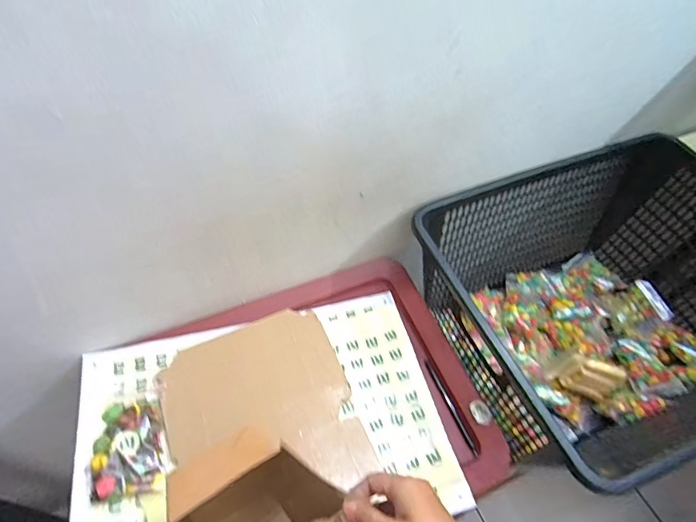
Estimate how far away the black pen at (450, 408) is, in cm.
66.6
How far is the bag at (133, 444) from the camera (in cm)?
60.7
